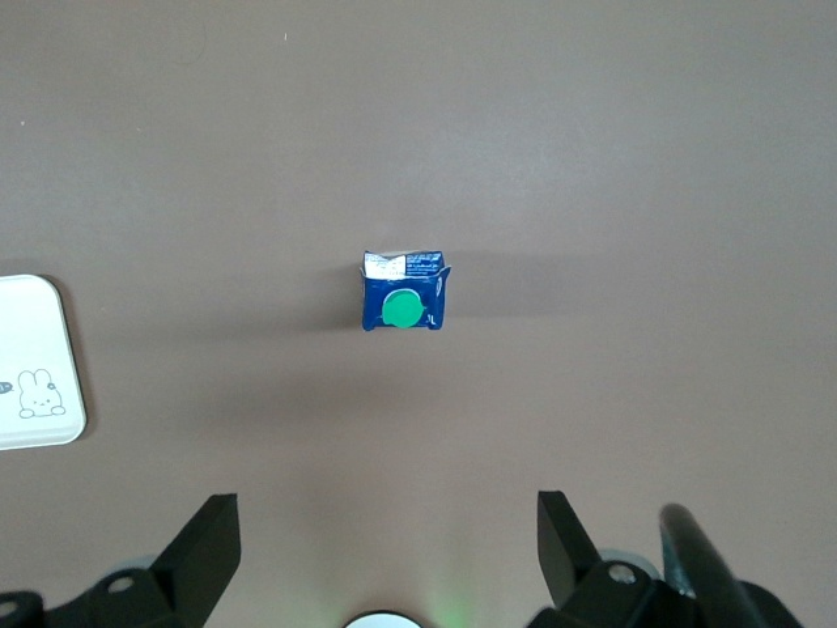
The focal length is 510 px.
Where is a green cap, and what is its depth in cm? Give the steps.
Pixel: (402, 310)
Endpoints: (382, 308), (423, 308)
Size in pixels = 423 − 382 = 41 px
Actual size ≈ 3.4 cm
Distance = focal length × actual size / size in pixels = 510 × 3.4 / 41 = 42.3 cm
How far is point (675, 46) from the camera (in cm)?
57.8
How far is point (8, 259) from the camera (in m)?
0.620
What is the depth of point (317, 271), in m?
0.624
